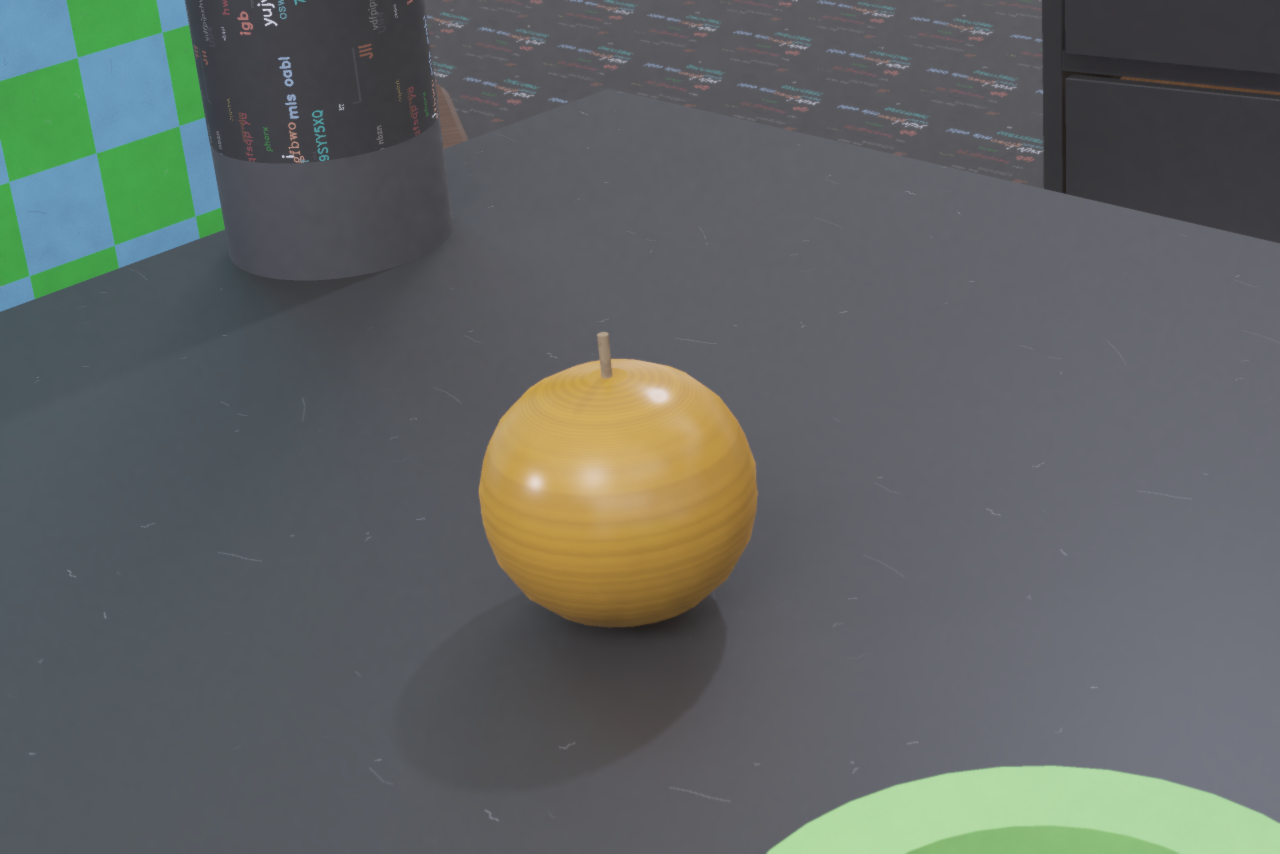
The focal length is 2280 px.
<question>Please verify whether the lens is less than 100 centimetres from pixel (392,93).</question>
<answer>Yes</answer>
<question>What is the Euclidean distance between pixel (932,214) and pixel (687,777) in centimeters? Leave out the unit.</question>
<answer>32.3</answer>
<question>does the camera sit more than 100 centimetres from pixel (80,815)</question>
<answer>No</answer>
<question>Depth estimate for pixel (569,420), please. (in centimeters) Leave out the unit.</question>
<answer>49.7</answer>
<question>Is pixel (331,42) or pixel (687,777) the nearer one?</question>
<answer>pixel (687,777)</answer>
